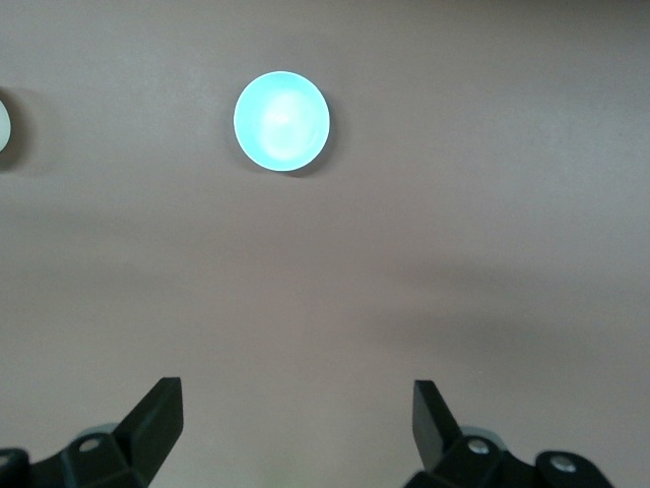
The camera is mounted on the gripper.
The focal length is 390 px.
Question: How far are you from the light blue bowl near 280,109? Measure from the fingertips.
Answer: approx 17.1 inches

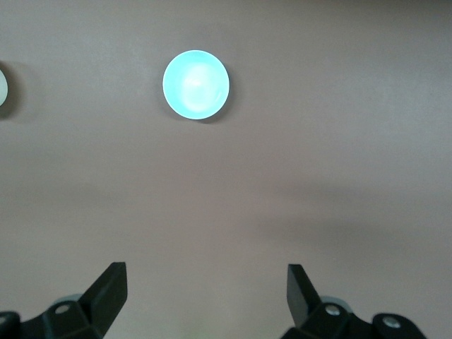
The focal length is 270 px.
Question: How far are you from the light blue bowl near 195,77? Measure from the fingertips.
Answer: approx 17.1 inches

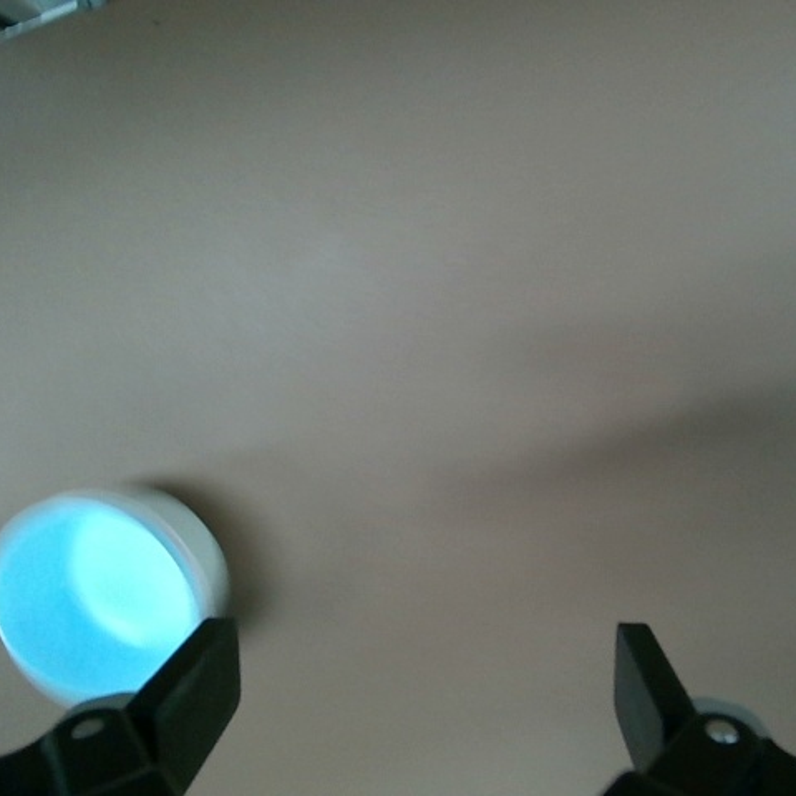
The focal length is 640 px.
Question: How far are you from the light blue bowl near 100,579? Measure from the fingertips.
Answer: approx 13.2 inches

